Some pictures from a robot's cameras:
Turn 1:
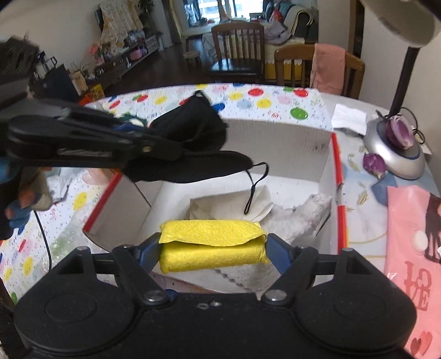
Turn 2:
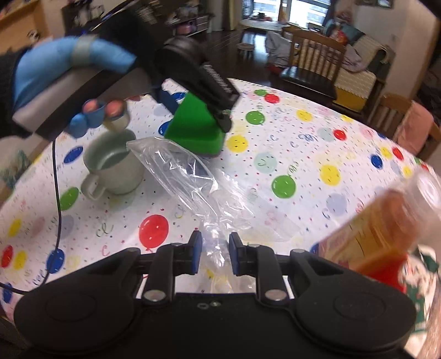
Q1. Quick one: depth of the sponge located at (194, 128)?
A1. approximately 23.7 centimeters

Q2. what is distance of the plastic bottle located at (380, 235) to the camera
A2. approximately 14.2 centimeters

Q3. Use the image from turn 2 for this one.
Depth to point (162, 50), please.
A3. approximately 15.0 centimeters

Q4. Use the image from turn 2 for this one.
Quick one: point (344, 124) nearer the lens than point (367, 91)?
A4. yes

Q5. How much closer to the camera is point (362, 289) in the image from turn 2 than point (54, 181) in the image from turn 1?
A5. 35.1 centimeters

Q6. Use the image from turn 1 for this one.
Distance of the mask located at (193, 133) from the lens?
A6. approximately 19.0 centimeters

